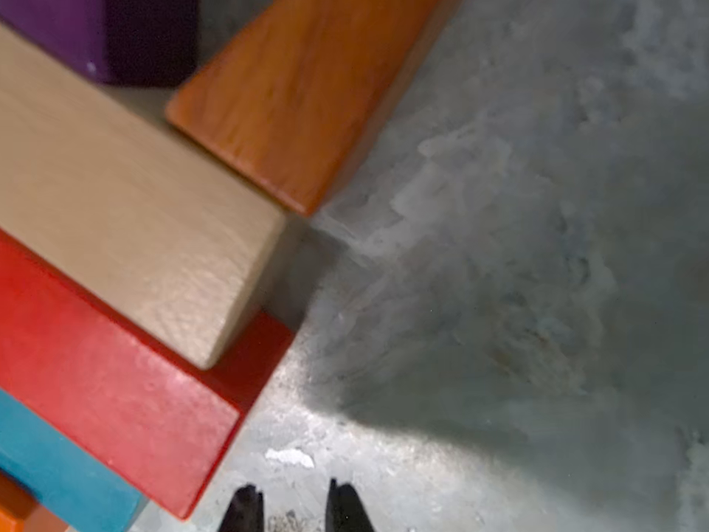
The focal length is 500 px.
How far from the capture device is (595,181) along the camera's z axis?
9.0 centimetres

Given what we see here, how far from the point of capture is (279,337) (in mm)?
95

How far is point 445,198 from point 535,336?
0.029 meters

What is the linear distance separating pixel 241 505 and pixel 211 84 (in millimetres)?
64

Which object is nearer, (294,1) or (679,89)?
(294,1)

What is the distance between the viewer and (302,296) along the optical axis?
10.1cm

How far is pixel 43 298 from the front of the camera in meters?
0.077

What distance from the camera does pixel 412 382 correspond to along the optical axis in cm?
10.3

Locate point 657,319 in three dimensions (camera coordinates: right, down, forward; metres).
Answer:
(0.051, 0.009, 0.094)

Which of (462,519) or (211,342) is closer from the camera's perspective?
(211,342)

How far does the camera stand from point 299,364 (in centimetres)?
10.5

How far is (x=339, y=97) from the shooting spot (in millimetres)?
66

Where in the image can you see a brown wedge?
(330,43)

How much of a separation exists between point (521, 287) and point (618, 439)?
0.033 m

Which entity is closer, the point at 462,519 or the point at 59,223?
the point at 59,223

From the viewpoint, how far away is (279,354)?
0.093 m

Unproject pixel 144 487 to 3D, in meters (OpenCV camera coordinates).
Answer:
(-0.037, 0.036, 0.083)

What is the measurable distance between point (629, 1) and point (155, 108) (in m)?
0.074
